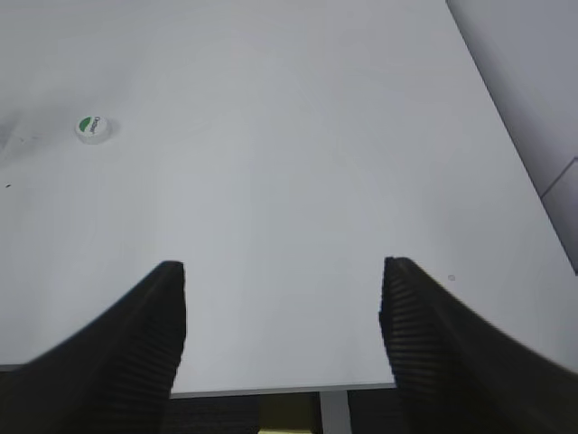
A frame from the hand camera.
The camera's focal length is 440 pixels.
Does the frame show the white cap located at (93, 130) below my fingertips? no
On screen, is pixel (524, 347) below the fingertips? yes
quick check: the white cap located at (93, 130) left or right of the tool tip left
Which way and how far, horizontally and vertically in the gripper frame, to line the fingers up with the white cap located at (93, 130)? left: 186 millimeters, down: 47 millimeters
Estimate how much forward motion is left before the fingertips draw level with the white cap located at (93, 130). around 339 millimeters
